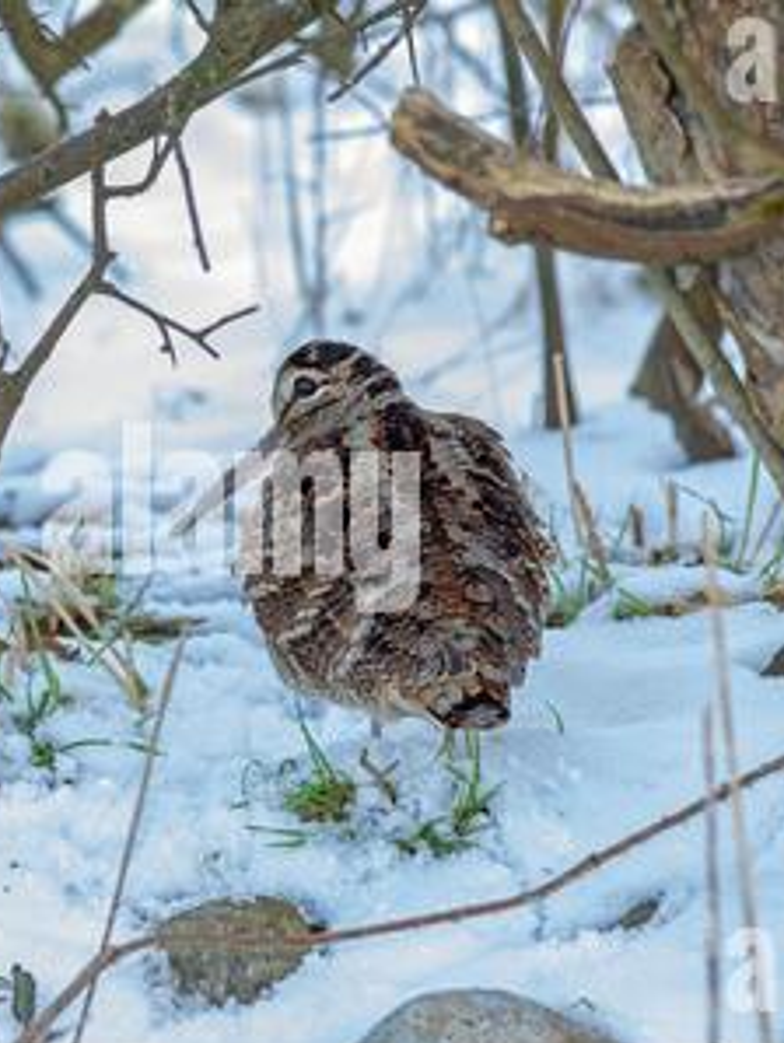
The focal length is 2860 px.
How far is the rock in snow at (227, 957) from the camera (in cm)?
435.5
